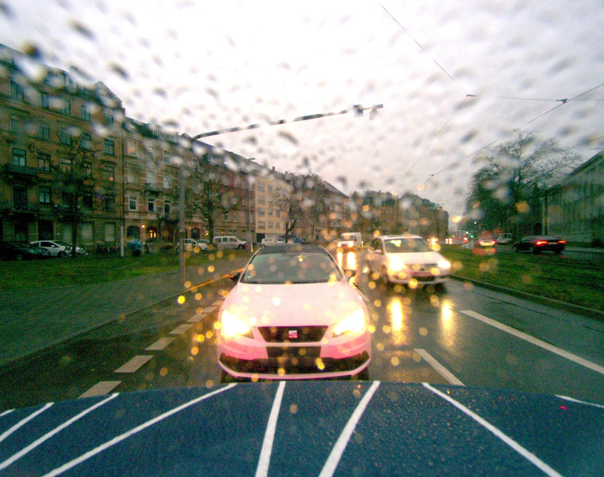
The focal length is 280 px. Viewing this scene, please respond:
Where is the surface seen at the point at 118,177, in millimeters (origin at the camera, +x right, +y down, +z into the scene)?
(-23602, -7826, 34197)

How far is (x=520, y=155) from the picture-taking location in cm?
4474

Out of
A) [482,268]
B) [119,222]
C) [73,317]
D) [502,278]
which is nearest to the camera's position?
[73,317]

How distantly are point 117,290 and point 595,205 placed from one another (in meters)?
61.6

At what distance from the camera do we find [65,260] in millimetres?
17512

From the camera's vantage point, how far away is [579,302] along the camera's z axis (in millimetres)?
6423

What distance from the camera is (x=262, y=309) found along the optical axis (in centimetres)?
318

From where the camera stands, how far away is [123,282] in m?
10.2

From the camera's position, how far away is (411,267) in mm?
8694

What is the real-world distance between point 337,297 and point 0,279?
1402 centimetres

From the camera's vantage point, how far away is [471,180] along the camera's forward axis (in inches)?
2028

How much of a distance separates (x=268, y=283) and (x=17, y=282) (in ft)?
36.5

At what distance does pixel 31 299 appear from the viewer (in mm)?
7071

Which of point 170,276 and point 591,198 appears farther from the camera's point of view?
point 591,198

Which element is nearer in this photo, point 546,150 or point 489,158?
point 546,150

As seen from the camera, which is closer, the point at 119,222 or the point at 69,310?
the point at 69,310

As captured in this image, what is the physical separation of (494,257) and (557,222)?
204 ft

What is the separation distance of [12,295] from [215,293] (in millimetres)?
5747

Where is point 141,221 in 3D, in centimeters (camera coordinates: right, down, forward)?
(-2207, -230, 3667)

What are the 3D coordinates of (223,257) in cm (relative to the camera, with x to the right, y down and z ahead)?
(-660, 162, 2259)

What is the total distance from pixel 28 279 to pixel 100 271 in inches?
131

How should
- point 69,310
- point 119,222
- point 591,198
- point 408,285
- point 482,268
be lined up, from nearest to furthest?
point 69,310 < point 408,285 < point 482,268 < point 119,222 < point 591,198

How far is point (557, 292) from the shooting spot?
770cm
